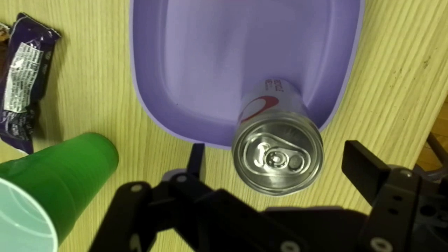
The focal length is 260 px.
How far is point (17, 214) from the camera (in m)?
0.233
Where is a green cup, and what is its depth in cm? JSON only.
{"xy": [51, 181], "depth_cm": 19.7}
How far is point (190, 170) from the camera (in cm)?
12.5
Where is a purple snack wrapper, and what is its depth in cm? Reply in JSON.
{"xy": [33, 39], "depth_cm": 24.5}
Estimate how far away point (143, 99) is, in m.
0.229
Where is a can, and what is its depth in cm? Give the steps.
Location: (277, 147)
Endpoints: (233, 159), (311, 121)
Apparent size = √((311 - 233)² + (159 - 121)²) = 87 px
Real size ≈ 4.8 cm
Depth = focal length × real size / apparent size = 260 × 4.8 / 87 = 14.3 cm
